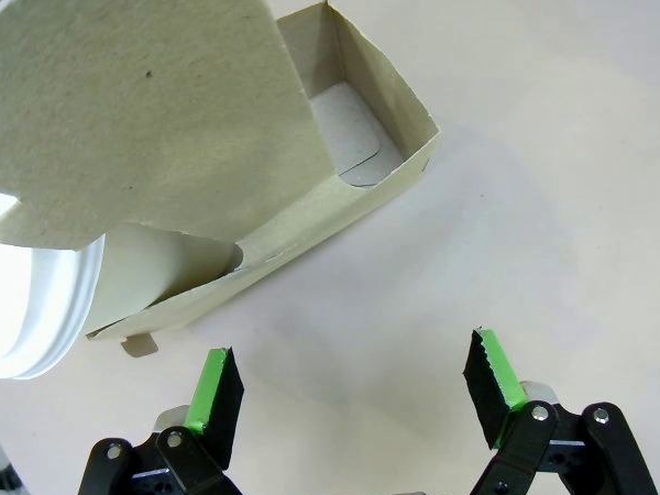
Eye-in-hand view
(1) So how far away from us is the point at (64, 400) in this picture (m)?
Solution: 0.26 m
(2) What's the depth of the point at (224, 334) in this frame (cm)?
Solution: 25 cm
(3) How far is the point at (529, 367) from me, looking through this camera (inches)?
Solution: 9 in
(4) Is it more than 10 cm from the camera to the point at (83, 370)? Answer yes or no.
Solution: yes
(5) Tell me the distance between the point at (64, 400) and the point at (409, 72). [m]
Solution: 0.37 m
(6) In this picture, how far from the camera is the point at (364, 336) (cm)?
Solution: 24 cm
